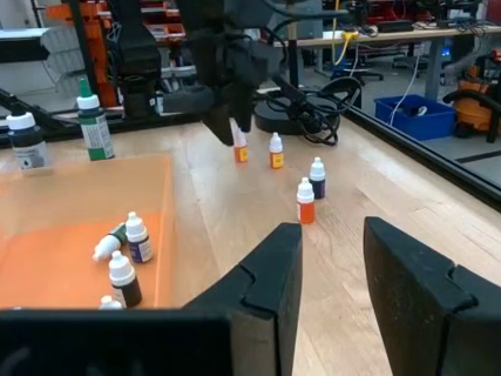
the tiny white-topped bottle @ (136, 233) approach-axis distance ahead of gripper (cm): 20
the tiny white-topped bottle @ (136, 233) left/right from fingers (cm; count left as positive): 15
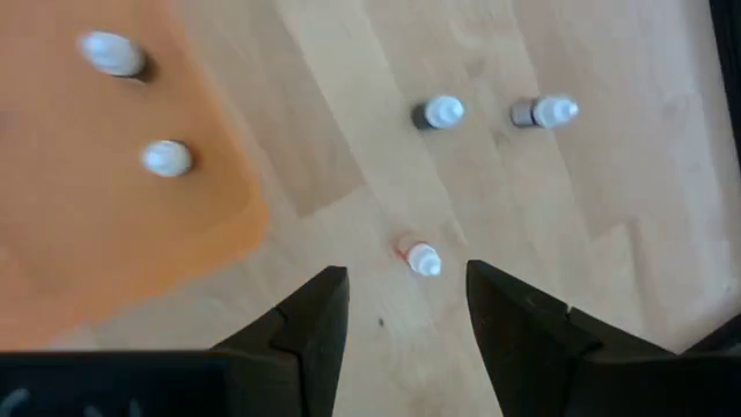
the tiny bottle @ (547, 111) approach-axis distance ahead of gripper (cm): 14
the tiny bottle @ (547, 111) left/right from fingers (cm; positive means left): -10
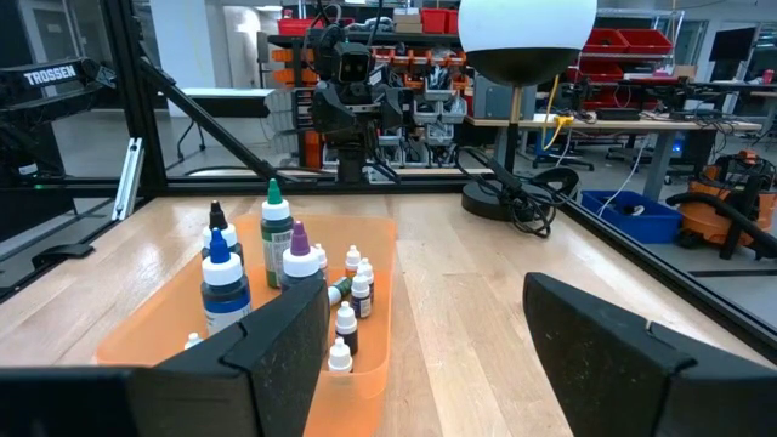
the purple-topped bottle @ (300, 255) approach-axis distance ahead of gripper (cm): 18
the purple-topped bottle @ (300, 255) left/right from fingers (cm; positive means left): 8
